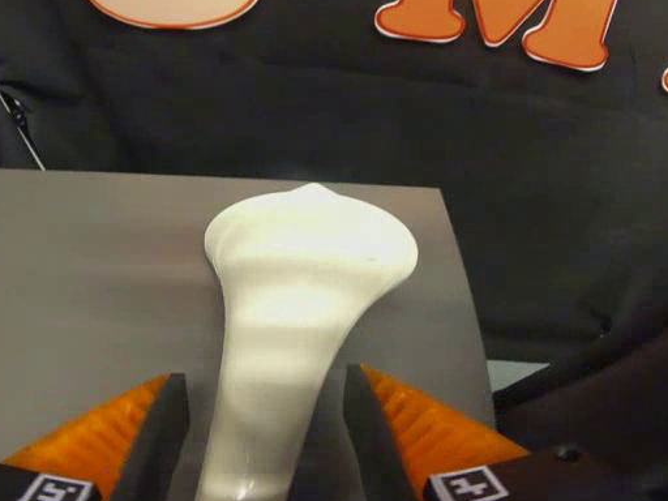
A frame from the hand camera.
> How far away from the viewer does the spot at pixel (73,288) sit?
Estimated at 18.5 centimeters.
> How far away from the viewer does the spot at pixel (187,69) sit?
Estimated at 57.0 centimeters.
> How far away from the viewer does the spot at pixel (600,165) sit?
Estimated at 62.6 centimeters.
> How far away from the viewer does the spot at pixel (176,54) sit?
Estimated at 54.6 centimeters.
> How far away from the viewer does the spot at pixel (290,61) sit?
Estimated at 55.1 centimeters.
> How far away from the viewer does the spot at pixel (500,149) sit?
Estimated at 63.9 centimeters.
